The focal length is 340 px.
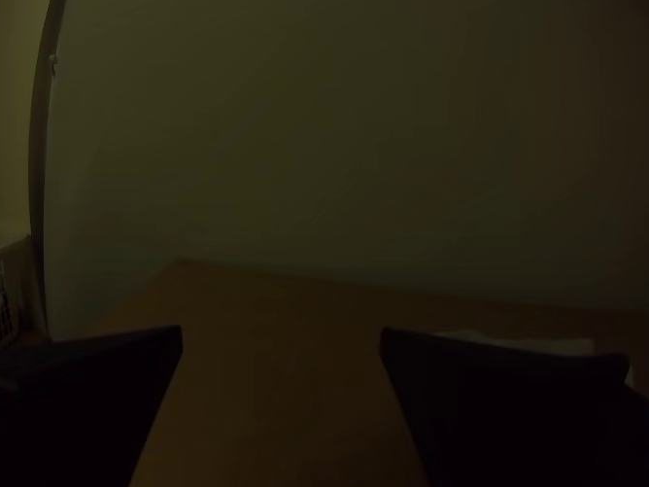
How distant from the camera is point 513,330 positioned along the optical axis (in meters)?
0.451

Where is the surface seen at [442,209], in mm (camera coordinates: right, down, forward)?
(217, -62, 587)

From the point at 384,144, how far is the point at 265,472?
1.676 feet

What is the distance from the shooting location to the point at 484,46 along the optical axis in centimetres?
50.4

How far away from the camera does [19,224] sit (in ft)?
1.843

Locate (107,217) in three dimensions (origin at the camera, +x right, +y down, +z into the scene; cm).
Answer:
(-42.8, -5.5, 56.7)

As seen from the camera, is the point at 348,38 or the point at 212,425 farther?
the point at 348,38

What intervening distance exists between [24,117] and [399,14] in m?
0.821

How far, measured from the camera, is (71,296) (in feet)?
2.007

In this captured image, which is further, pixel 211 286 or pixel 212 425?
pixel 211 286

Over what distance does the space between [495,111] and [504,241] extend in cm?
25.2

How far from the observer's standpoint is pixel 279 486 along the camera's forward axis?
17.7 centimetres

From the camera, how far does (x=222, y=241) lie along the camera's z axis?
1.933 feet

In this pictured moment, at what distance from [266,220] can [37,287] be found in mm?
624

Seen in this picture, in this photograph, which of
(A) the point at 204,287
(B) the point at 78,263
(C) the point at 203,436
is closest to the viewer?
(C) the point at 203,436

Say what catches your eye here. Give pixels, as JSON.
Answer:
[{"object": "shirt", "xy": [517, 344]}]

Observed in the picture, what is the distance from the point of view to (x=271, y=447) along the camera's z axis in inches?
8.32

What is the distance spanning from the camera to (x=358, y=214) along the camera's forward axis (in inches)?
23.08
